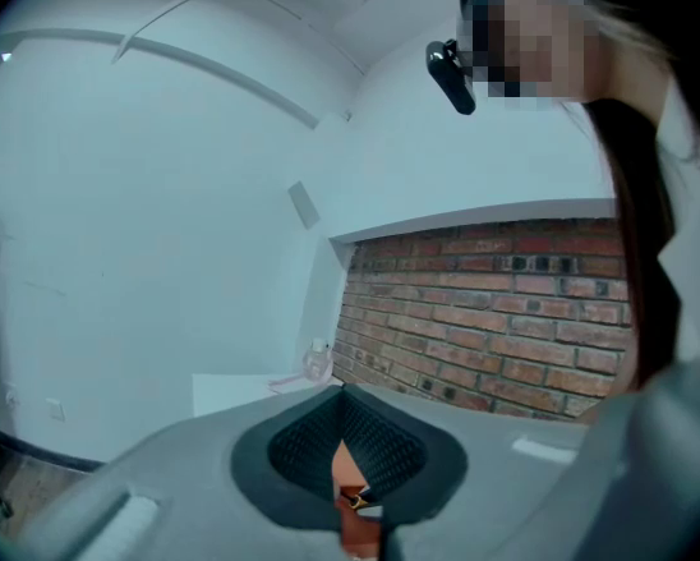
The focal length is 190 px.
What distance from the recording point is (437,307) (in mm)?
623

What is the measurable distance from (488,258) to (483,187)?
0.22 metres

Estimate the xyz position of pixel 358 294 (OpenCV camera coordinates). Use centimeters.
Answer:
(4.0, 6.7, 91.8)

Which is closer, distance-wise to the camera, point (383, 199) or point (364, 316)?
point (383, 199)

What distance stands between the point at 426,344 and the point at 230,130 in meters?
1.26

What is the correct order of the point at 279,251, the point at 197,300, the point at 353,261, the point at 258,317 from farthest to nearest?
the point at 353,261 > the point at 279,251 > the point at 258,317 > the point at 197,300

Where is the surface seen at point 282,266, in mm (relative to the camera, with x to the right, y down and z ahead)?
(-330, -72, 922)

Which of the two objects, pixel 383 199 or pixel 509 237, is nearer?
pixel 509 237

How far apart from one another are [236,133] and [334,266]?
0.83 meters

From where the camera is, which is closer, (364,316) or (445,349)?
(445,349)

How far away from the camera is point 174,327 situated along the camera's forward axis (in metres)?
0.59

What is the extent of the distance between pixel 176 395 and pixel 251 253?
715 mm

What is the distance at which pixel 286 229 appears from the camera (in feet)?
3.07

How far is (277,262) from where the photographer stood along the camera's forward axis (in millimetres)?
905

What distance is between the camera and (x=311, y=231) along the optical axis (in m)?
0.97

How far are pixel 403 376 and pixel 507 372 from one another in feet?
1.13

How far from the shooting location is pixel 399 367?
0.66m

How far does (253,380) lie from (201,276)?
0.47 meters

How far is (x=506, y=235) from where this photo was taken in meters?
0.51

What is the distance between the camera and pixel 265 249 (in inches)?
33.99

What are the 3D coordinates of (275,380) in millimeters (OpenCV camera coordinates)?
(-310, 413, 708)

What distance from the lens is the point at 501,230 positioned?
1.708 feet

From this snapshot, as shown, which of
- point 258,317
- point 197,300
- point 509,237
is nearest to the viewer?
point 509,237
